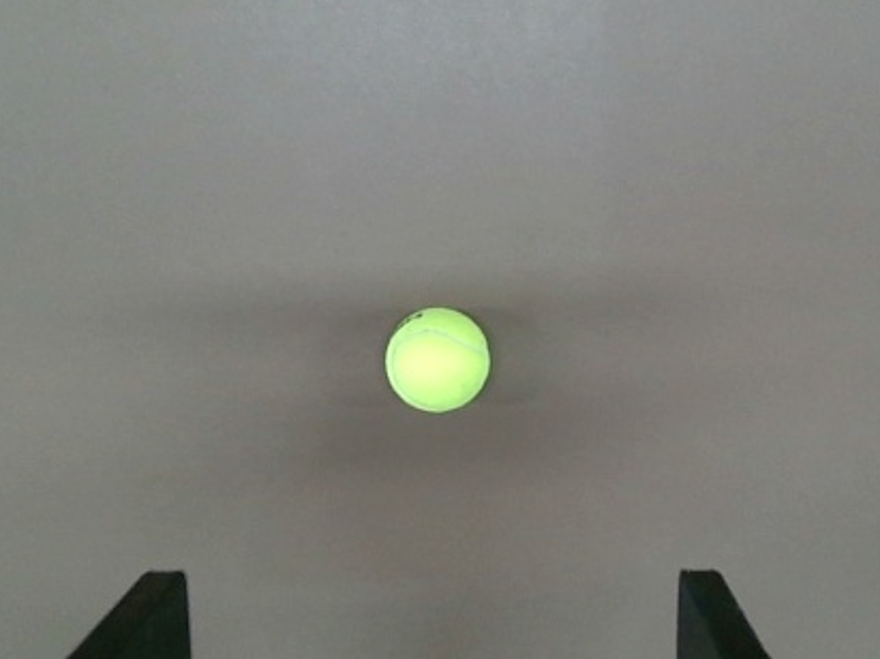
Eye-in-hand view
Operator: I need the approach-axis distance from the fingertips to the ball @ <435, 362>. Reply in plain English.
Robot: For the fingertips to be even with the ball @ <435, 362>, the arm must advance 33.9 centimeters.
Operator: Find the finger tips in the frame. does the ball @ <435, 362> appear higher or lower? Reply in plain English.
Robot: The ball @ <435, 362> is higher in the frame.
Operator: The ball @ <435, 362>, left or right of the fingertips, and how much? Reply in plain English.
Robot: Centering the tool tip on the ball @ <435, 362> calls for a sideways translation of 2.2 centimeters to the left.
